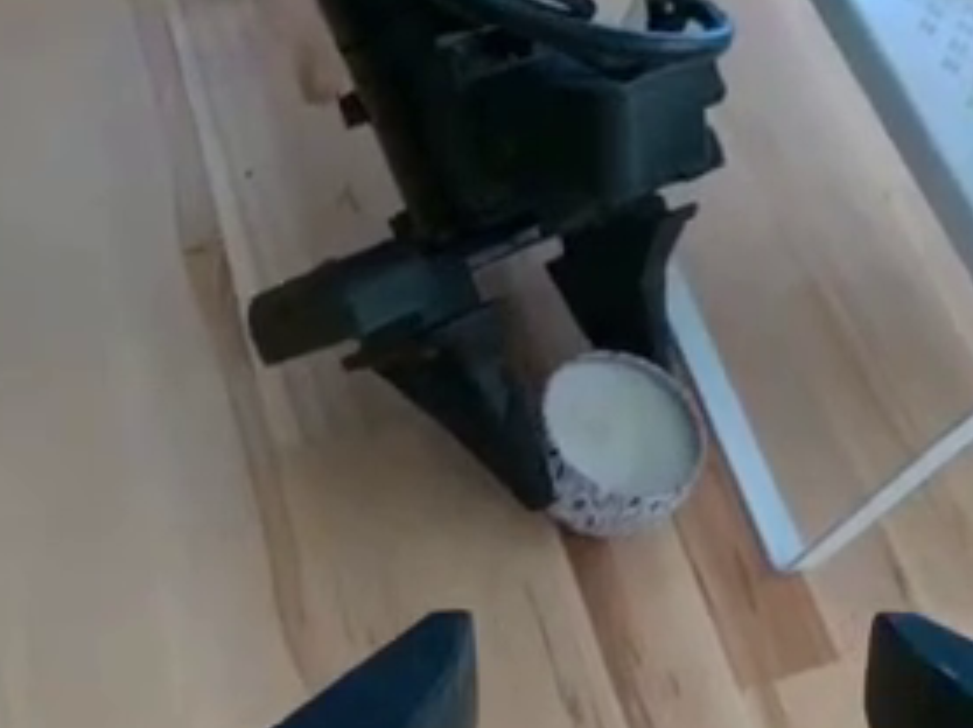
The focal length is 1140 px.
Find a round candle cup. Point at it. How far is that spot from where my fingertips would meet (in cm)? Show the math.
Where the fingertips would meet: pixel (697, 654), depth ≈ 10.9 cm
Round candle cup: pixel (621, 425), depth ≈ 38.8 cm
Ahead = object depth - fingertip depth = 38.8 - 10.9 = 27.9 cm
Right of the fingertips ≈ 0.1 cm
Down from the fingertips ≈ -3.0 cm
Distance = √(ahead² + right² + down²) = √(27.9² + 0.1² + (-3.0)²) = 28.1 cm
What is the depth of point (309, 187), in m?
0.436
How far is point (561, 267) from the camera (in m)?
0.427
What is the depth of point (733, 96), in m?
0.549
